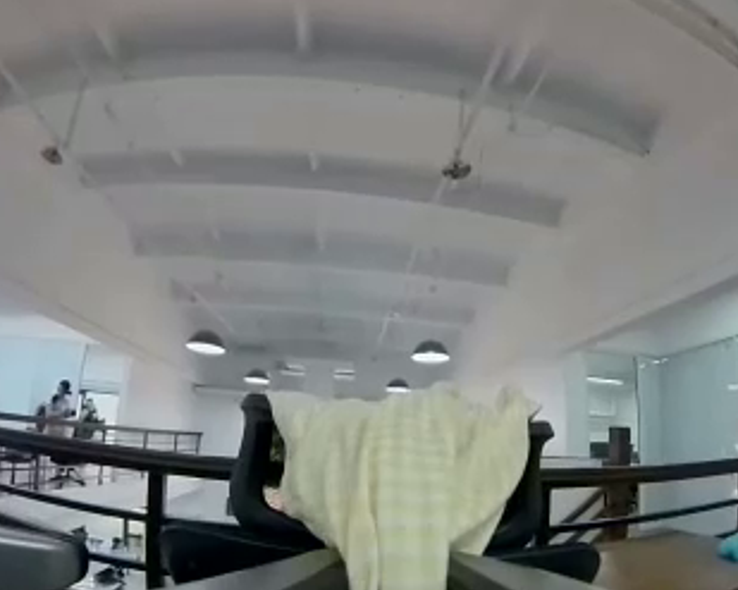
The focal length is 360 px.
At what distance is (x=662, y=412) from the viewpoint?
11.838 feet

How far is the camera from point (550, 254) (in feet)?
13.58

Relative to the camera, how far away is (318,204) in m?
4.15

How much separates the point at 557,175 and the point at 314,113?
2.32 metres

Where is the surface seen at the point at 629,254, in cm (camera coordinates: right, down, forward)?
(228.7, -45.7, 280.0)

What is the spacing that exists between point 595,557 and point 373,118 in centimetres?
336.4

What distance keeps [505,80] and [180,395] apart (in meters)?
6.54

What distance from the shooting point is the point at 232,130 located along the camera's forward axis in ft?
10.86

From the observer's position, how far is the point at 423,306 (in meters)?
5.85

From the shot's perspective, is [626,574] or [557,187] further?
[557,187]

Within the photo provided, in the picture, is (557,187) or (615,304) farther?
(557,187)

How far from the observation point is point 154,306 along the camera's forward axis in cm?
563.7

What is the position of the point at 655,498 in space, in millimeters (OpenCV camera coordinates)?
(3266, 2168, 2911)

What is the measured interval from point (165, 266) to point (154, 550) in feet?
16.28

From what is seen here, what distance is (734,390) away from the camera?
2.69 metres

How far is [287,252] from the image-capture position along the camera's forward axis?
484.2 cm

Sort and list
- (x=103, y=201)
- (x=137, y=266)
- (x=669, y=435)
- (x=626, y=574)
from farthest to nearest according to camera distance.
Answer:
(x=137, y=266) > (x=103, y=201) > (x=669, y=435) > (x=626, y=574)
